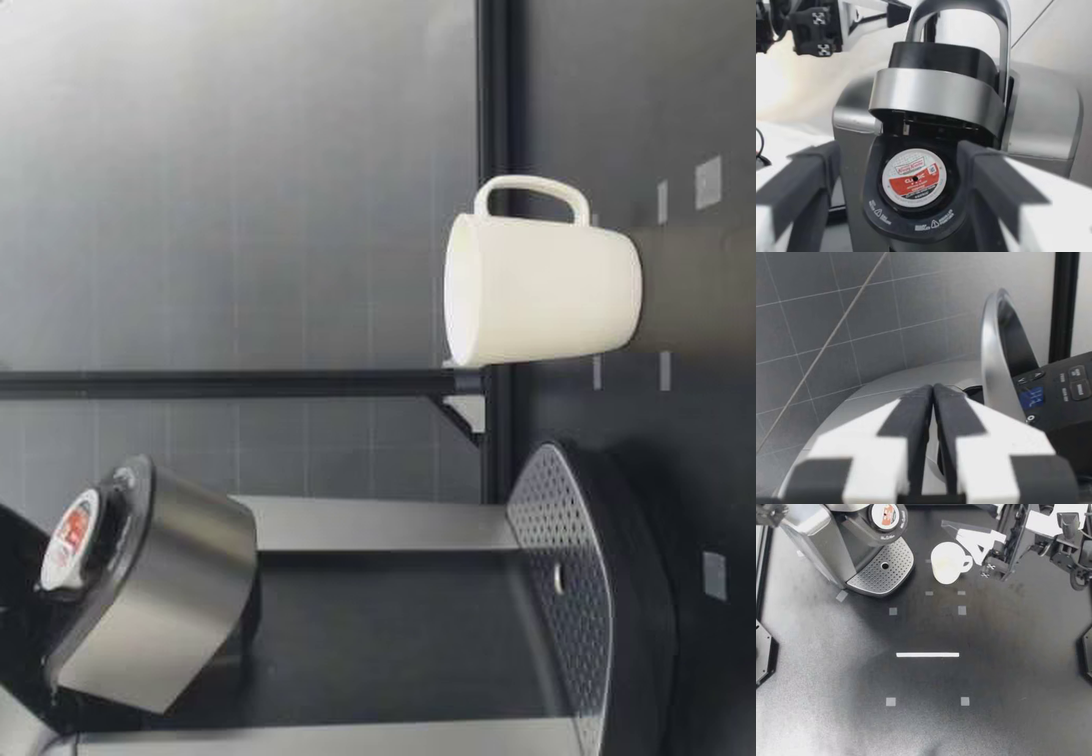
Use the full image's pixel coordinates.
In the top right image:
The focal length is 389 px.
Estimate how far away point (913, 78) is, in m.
0.280
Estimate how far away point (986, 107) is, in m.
0.291
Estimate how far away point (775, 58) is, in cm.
94.6
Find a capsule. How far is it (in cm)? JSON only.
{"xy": [913, 172], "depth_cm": 30.3}
